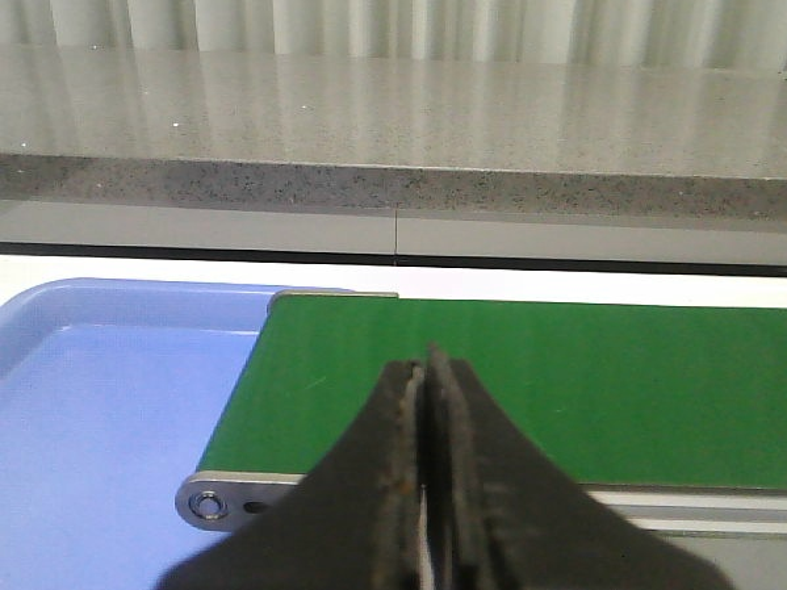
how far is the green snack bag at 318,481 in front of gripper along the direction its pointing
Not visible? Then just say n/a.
n/a

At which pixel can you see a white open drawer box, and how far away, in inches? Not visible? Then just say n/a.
n/a

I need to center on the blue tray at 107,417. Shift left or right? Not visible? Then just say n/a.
Left, no doubt.

